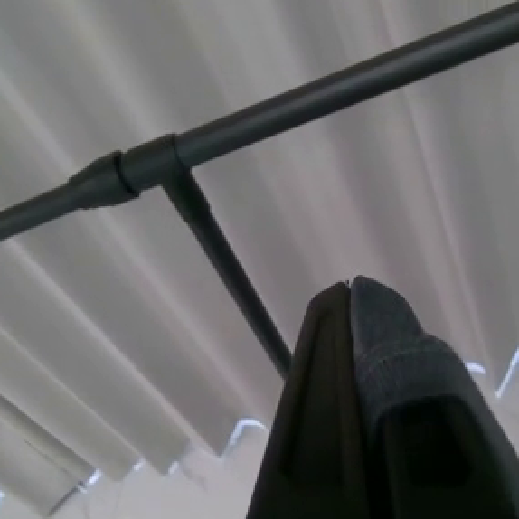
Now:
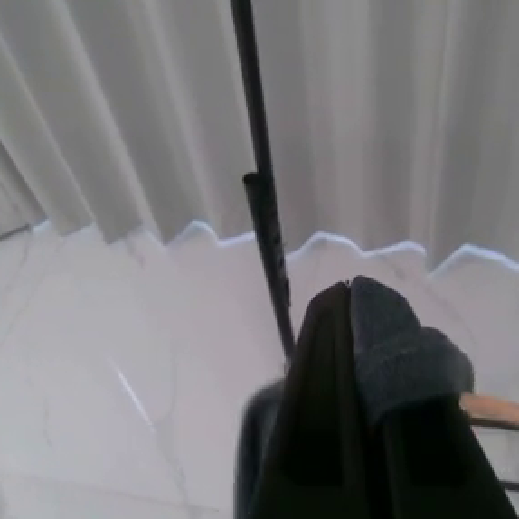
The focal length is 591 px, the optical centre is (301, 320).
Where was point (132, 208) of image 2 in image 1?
[175, 430]
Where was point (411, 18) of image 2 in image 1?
[388, 176]
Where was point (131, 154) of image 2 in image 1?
[158, 386]
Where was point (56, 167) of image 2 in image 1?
[91, 421]
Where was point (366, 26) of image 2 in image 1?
[346, 198]
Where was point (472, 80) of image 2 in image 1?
[470, 205]
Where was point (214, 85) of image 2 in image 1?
[217, 299]
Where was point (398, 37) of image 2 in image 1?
[382, 195]
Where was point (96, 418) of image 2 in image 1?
out of view
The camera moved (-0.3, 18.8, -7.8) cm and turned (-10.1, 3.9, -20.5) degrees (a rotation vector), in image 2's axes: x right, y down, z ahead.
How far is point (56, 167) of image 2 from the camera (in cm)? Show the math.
Match in image 1: (91, 421)
Lens distortion: small
Corrected for the turn = (91, 421) rotated by (10.1, -3.9, 20.5) degrees = (42, 231)
Parallax in y = 231 - 167 = 64 px
Pixels from centre = 231 - 320 = -89 px
Depth = (focal length * move down - pixels from centre * move ahead) / parallax = (591 * 18.8 - (-89) * (-7.8)) / 64 = (11110.8 - 694.2) / 64 = 10416.6 / 64 = 162.8 cm
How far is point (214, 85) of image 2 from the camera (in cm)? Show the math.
Match in image 1: (217, 299)
Lens distortion: small
Corrected for the turn = (217, 299) rotated by (10.1, -3.9, 20.5) degrees = (206, 157)
Parallax in y = 157 - 85 = 72 px
Pixels from centre = 157 - 320 = -163 px
Depth = (focal length * move down - pixels from centre * move ahead) / parallax = (591 * 18.8 - (-163) * (-7.8)) / 72 = (11110.8 - 1271.4) / 72 = 9839.4 / 72 = 136.7 cm
